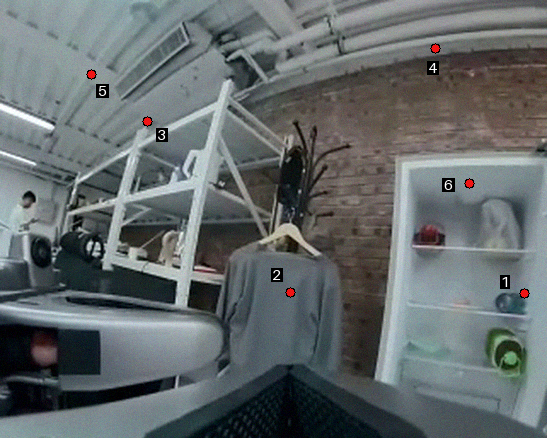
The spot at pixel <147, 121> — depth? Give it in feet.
11.3
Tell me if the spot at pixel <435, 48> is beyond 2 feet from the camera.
yes
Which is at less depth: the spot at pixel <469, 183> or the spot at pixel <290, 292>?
spot at pixel <469, 183>
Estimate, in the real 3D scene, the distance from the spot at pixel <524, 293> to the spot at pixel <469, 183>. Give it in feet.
1.4
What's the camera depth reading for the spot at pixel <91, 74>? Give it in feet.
8.0
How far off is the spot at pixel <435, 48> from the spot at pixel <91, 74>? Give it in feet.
10.8
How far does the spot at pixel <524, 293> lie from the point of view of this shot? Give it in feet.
2.0
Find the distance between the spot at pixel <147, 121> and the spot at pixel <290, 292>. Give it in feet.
11.6
